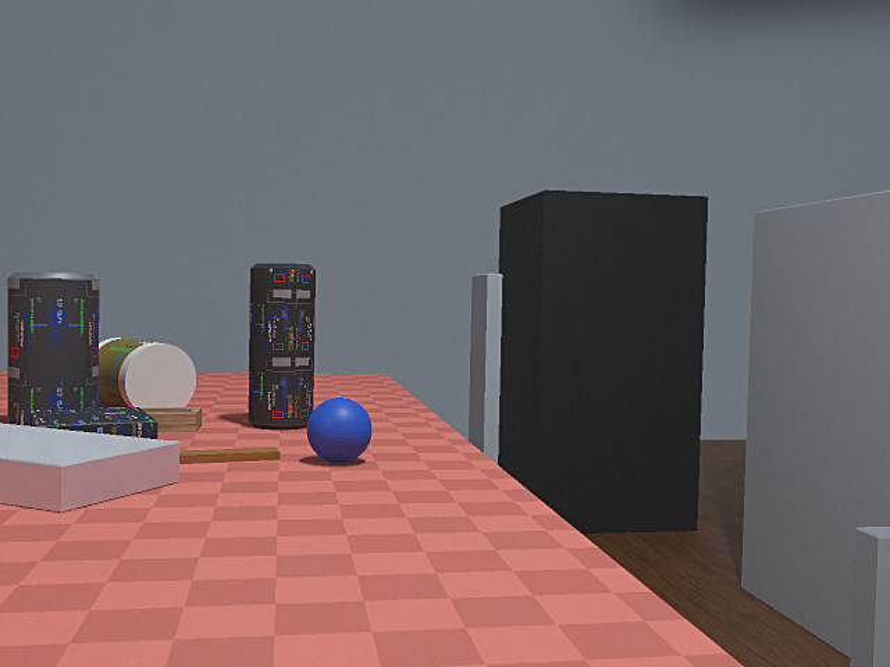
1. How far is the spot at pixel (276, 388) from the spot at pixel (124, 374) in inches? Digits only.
5.6
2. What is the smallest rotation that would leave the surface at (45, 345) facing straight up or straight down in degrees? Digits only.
90
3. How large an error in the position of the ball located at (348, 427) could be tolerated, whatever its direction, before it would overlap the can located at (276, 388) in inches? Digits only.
5.0
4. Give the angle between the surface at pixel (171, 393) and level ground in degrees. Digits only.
90
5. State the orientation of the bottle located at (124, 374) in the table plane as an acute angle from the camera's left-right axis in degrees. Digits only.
50
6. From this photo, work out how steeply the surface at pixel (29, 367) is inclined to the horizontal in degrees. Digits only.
90
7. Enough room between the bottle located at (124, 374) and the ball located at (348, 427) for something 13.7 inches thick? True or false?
false
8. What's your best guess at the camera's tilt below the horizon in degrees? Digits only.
2
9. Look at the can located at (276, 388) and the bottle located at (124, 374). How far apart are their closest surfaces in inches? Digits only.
2.9
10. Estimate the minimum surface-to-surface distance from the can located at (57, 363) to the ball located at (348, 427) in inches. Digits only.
8.5
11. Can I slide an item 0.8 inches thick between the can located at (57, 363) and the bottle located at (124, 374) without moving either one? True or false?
true
